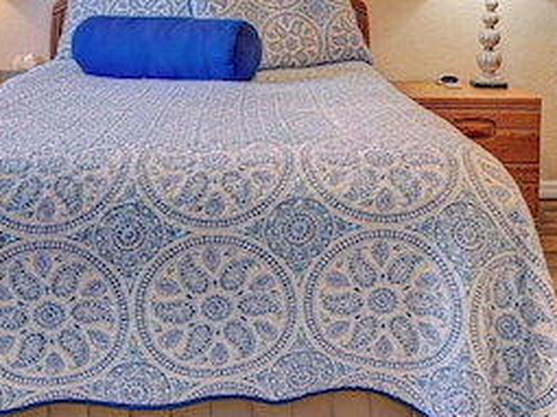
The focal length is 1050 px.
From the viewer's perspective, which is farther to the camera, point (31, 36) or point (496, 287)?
point (31, 36)

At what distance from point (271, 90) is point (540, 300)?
4.53ft

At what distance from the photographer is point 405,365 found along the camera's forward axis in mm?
1755

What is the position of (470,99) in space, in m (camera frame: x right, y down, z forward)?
(0.78, -0.44, 4.24)

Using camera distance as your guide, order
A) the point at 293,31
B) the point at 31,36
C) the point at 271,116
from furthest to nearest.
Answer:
the point at 31,36
the point at 293,31
the point at 271,116

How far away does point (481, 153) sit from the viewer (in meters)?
1.92

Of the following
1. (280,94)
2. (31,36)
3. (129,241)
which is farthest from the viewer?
(31,36)

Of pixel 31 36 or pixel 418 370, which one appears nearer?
pixel 418 370

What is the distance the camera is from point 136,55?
3.28 meters

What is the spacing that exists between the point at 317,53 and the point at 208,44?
72 centimetres

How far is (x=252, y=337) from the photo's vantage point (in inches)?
69.2

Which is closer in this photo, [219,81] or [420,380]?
[420,380]

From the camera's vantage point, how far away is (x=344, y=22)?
3.98 m

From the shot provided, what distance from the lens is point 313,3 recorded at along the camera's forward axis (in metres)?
3.96

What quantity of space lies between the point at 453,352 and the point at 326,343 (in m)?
0.21

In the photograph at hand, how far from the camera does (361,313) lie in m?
1.76

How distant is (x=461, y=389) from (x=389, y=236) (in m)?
0.27

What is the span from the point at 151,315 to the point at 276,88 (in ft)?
4.61

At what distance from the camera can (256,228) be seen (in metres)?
1.76

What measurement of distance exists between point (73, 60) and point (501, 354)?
2.41m

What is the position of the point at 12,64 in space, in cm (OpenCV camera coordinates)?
(-121, -66, 473)

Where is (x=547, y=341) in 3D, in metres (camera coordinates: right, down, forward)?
(0.44, 0.22, 1.73)

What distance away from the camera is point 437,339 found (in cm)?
173
